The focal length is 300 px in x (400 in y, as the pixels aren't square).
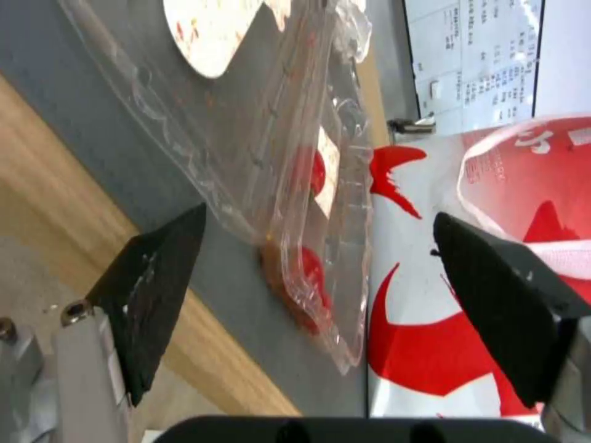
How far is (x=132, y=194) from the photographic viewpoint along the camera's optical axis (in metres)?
0.10

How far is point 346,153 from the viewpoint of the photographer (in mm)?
280

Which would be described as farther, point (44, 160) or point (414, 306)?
point (414, 306)

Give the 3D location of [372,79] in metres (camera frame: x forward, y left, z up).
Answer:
(0.642, -0.167, 0.232)

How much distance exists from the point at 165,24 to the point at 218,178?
5.0 centimetres

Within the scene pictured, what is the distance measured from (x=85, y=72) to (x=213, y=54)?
2.57 inches

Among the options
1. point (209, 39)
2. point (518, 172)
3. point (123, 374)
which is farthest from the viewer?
point (518, 172)

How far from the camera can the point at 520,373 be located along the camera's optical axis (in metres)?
0.08

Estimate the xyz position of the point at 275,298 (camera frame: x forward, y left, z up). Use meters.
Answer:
(0.177, 0.012, -0.033)

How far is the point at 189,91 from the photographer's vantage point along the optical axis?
0.13 metres

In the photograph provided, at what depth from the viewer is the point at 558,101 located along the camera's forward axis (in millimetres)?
2553

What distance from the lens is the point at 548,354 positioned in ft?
0.25

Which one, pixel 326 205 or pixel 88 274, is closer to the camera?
pixel 88 274

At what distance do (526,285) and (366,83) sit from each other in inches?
21.27

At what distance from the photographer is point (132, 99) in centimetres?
10.1

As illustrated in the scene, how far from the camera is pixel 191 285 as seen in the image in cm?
11.9

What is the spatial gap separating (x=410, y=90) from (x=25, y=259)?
11.880 feet

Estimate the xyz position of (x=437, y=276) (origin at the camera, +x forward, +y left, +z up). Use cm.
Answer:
(30.9, -14.8, -4.1)

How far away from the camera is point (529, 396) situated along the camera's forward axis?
0.08m

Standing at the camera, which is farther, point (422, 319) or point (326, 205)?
point (422, 319)

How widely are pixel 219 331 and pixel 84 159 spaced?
73 millimetres

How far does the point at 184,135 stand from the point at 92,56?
3.7cm

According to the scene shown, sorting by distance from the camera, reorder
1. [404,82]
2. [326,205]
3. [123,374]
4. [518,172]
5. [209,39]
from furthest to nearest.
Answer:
1. [404,82]
2. [518,172]
3. [326,205]
4. [209,39]
5. [123,374]
